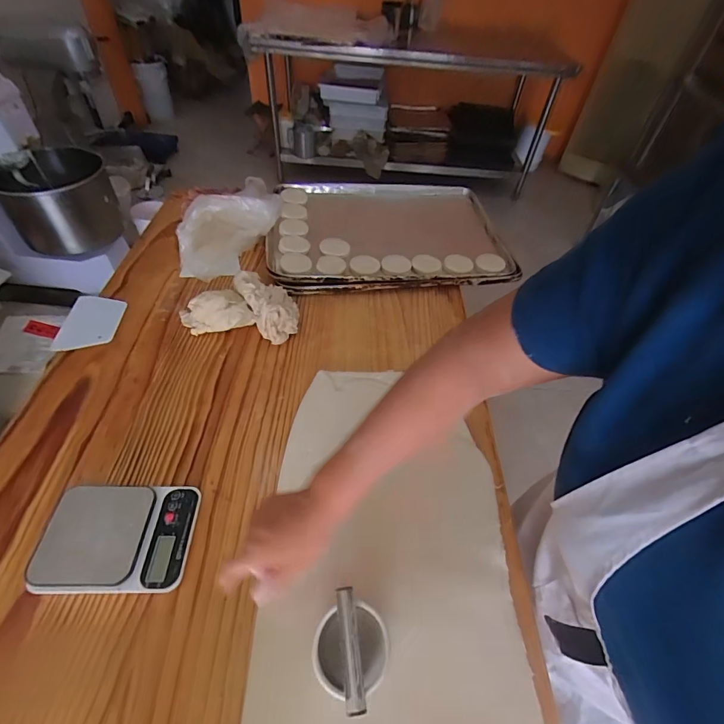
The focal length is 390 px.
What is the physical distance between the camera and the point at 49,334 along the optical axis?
4.434ft

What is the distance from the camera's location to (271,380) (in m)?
0.694

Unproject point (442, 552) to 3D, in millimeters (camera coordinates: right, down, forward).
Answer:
(106, 250, 517)

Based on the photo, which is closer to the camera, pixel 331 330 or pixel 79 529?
pixel 79 529

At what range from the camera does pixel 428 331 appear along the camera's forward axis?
29.13 inches

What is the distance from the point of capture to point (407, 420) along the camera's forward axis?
38.7 cm

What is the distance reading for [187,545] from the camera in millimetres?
502

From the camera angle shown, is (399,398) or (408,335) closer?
(399,398)

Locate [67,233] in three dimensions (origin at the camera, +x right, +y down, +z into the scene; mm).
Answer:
(-936, -408, 1249)

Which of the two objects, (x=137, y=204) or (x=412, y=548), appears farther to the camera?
(x=137, y=204)

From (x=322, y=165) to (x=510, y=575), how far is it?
4.750 ft

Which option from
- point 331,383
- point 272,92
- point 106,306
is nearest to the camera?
point 331,383

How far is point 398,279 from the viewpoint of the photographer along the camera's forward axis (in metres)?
0.813

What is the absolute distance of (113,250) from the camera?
1345 mm

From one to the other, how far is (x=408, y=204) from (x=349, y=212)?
0.131m

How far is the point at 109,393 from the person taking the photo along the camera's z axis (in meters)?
0.649

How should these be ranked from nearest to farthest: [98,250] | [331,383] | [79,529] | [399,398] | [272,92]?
[399,398] → [79,529] → [331,383] → [272,92] → [98,250]

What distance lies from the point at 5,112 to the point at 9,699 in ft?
4.342

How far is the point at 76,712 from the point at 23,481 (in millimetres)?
304

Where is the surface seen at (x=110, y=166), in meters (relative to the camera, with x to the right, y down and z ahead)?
(-0.947, -0.736, 1.480)

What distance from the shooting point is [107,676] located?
42.2 centimetres

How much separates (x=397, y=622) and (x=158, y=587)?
0.285 m

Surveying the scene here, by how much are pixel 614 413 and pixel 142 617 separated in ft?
1.740
